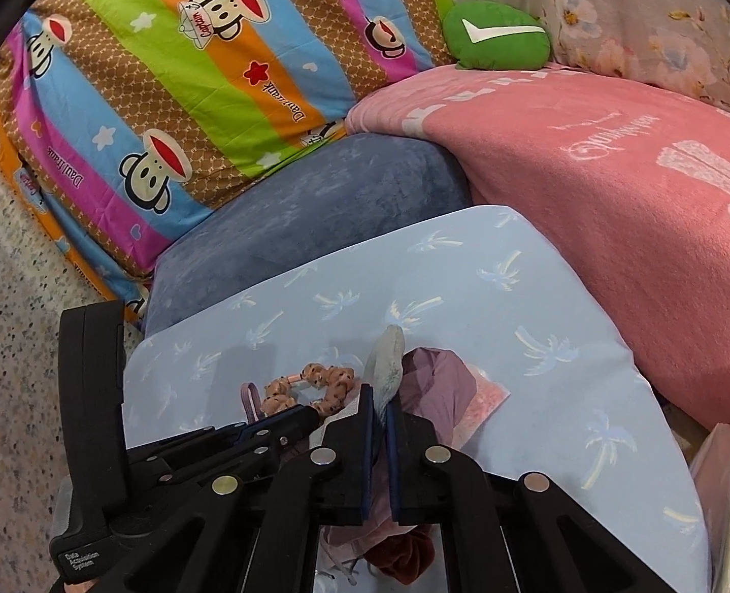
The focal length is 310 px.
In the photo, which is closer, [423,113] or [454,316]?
[454,316]

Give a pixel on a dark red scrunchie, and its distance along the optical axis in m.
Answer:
(404,557), 0.109 m

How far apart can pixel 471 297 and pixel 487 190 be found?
12.85 inches

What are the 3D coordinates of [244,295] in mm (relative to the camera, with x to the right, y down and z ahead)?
(-162, -3, 403)

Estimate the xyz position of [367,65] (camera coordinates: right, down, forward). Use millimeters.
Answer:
(-1, -665, 724)

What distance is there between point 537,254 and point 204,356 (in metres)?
0.389

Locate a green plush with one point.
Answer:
(495,36)

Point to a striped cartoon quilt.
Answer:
[175,105]

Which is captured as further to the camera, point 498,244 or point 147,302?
point 147,302

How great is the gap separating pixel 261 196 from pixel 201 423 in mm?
596

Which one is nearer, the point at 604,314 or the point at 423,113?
the point at 604,314

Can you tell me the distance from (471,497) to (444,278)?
24.0 cm

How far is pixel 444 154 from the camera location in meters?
0.560

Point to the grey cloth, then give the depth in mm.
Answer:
(390, 364), 126 mm

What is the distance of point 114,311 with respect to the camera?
90mm

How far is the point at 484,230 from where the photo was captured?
311mm

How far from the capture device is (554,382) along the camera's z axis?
0.584ft

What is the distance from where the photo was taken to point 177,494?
8.2cm

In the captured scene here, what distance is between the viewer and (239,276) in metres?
0.507

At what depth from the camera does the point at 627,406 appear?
0.142 metres

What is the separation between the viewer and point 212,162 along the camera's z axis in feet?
2.281
